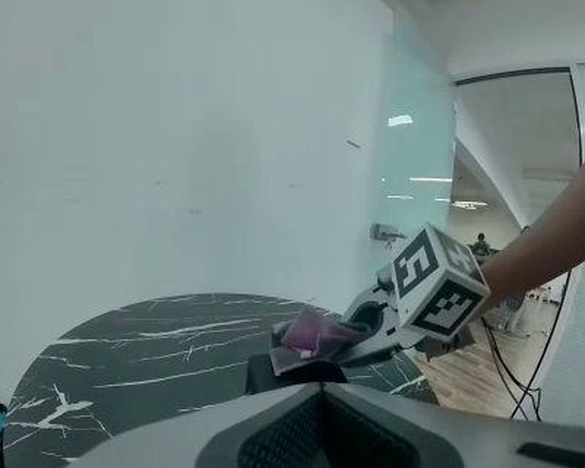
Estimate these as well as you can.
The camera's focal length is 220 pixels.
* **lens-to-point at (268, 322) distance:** 570 mm
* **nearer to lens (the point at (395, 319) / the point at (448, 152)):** the point at (395, 319)
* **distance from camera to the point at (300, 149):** 912 mm
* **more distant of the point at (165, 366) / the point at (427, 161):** the point at (427, 161)
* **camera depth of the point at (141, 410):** 224 mm
